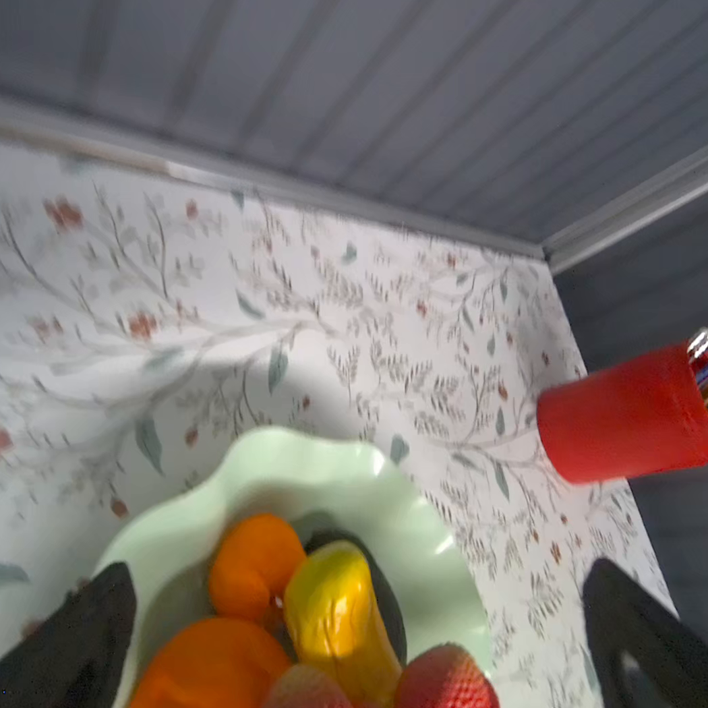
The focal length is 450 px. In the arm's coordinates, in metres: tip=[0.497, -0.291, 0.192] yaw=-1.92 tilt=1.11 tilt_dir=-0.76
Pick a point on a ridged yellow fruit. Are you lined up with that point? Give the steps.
Ridged yellow fruit: pixel (332, 611)
Going straight down, the gripper lands at: (117, 595)
Error right in the picture: about 0.066 m
Error up in the picture: about -0.007 m
Picture right, in the arm's axes = (cos(yaw), sin(yaw)) = (cos(-1.92), sin(-1.92)) = (-0.342, -0.940)
Picture up, in the arm's axes = (-sin(yaw), cos(yaw)) = (0.940, -0.342)
Move = error right * picture right + error up * picture up = 0.066 * (-0.342, -0.940) + (-0.007) * (0.940, -0.342) = (-0.029, -0.060) m
Target = tip + move = (0.497, -0.291) + (-0.029, -0.060) = (0.468, -0.351) m
Length of the move = sqrt((-0.029)^2 + (-0.060)^2) = 0.067 m
Lined up (within 0.02 m)? 0.067 >= 0.02, so no
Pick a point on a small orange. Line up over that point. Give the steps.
Small orange: pixel (260, 555)
Going straight down, the gripper lands at: (117, 595)
Error right in the picture: about 0.051 m
Error up in the picture: about 0.015 m
Picture right, in the arm's axes = (cos(yaw), sin(yaw)) = (cos(-1.92), sin(-1.92)) = (-0.342, -0.940)
Picture up, in the arm's axes = (-sin(yaw), cos(yaw)) = (0.940, -0.342)
Move = error right * picture right + error up * picture up = 0.051 * (-0.342, -0.940) + 0.015 * (0.940, -0.342) = (-0.003, -0.053) m
Target = tip + move = (0.497, -0.291) + (-0.003, -0.053) = (0.494, -0.344) m
Length of the move = sqrt((-0.003)^2 + (-0.053)^2) = 0.053 m
Lined up already (within 0.02 m)? 0.053 >= 0.02, so no
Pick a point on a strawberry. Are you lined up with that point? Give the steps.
Strawberry: pixel (445, 699)
Going straight down, the gripper lands at: (117, 595)
Error right in the picture: about 0.089 m
Error up in the picture: about -0.033 m
Picture right, in the arm's axes = (cos(yaw), sin(yaw)) = (cos(-1.92), sin(-1.92)) = (-0.342, -0.940)
Picture up, in the arm's axes = (-sin(yaw), cos(yaw)) = (0.940, -0.342)
Move = error right * picture right + error up * picture up = 0.089 * (-0.342, -0.940) + (-0.033) * (0.940, -0.342) = (-0.061, -0.072) m
Target = tip + move = (0.497, -0.291) + (-0.061, -0.072) = (0.436, -0.363) m
Length of the move = sqrt((-0.061)^2 + (-0.072)^2) = 0.094 m
Lined up (within 0.02 m)? 0.094 >= 0.02, so no
